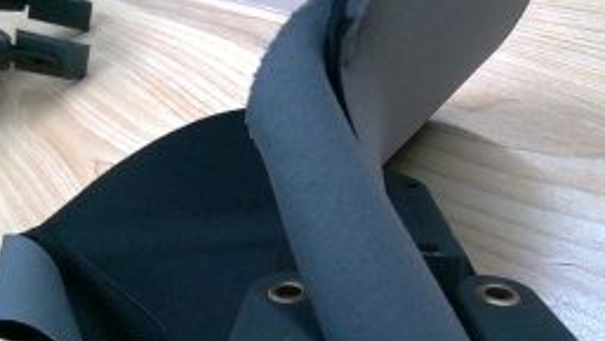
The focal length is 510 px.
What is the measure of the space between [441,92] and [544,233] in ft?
0.186

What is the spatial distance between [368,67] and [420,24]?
0.019 m

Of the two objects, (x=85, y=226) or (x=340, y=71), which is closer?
(x=340, y=71)

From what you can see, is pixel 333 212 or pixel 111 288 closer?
pixel 333 212

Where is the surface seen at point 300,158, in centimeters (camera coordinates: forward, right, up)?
(7.6, 0.0, 0.2)

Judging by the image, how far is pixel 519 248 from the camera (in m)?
0.161

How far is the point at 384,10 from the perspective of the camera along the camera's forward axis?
0.099 meters

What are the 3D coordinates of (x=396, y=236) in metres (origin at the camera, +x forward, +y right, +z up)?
(0.070, 0.013, -0.009)

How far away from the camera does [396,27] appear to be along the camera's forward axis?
0.108 meters

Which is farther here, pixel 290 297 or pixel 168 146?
pixel 168 146

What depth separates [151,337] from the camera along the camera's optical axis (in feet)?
0.565

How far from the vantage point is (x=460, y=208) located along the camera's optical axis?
0.586ft

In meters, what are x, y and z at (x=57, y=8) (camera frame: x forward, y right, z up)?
(0.369, -0.171, 0.114)

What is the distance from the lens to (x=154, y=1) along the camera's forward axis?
380mm

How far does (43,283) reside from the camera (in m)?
0.180

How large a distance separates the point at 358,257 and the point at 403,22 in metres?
0.062

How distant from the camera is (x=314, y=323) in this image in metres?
0.072

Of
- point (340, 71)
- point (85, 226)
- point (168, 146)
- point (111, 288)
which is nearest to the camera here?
point (340, 71)

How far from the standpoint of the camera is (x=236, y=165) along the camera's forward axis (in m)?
0.212

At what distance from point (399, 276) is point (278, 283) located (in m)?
0.024

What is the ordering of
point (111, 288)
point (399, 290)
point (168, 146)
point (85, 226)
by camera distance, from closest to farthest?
point (399, 290)
point (111, 288)
point (85, 226)
point (168, 146)

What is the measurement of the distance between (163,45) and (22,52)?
0.082m

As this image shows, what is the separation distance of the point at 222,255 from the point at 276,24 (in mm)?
166
